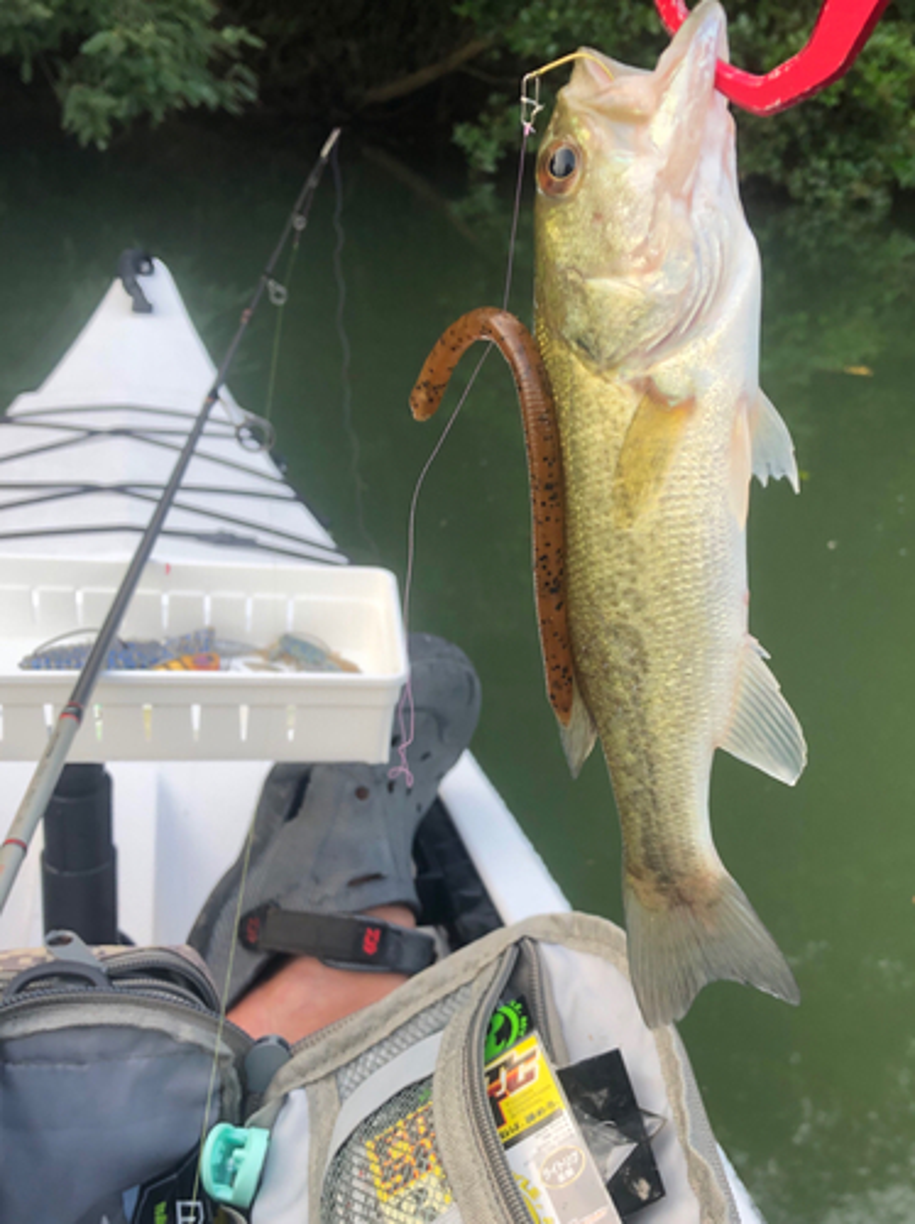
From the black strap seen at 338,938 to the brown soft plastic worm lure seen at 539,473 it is 16.4 inches.
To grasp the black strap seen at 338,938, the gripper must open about 1.0 inches.
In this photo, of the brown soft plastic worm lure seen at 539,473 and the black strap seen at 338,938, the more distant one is the black strap.
